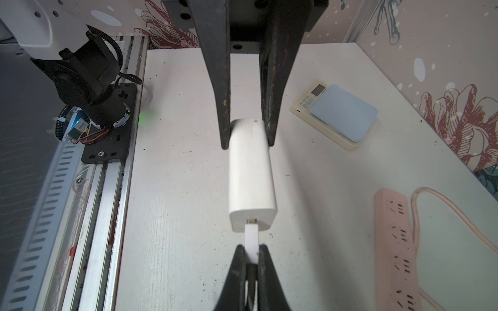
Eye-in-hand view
Question: Suppose a person claims the pink power strip at (396, 242) is farther from the lens than the white charger adapter at (251, 183). Is that person wrong or right?
[A] right
[B] wrong
Answer: [A] right

Question: Drag the pink power strip at (396, 242) horizontally toward the nearest side edge of the frame. Which of its sides is at the back, left or right?
[A] left
[B] right
Answer: [A] left

Question: Suppose a detector swapped the horizontal pixel positions of the pink power strip at (396, 242) and the white USB plug at (251, 237), with x growing rightward. Would the x-value it gives the pink power strip at (396, 242) be too small or too large?
[A] too small
[B] too large
Answer: [A] too small

Question: The electronic scale at (333, 112) would fall on which page of a book spread, right or left, if the image is printed mirrored?
[A] right
[B] left
Answer: [B] left

